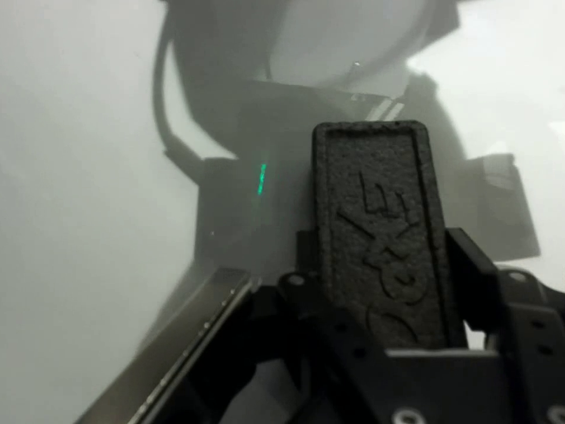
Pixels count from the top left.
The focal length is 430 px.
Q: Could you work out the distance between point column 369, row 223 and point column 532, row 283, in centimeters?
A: ~5 cm
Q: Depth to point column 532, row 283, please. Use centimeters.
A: ~12 cm
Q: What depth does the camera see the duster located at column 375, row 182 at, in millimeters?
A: ~151 mm
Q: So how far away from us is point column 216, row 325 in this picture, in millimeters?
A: ~103 mm
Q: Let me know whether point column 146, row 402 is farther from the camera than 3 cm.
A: yes
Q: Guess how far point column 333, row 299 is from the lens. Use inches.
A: ~5 in
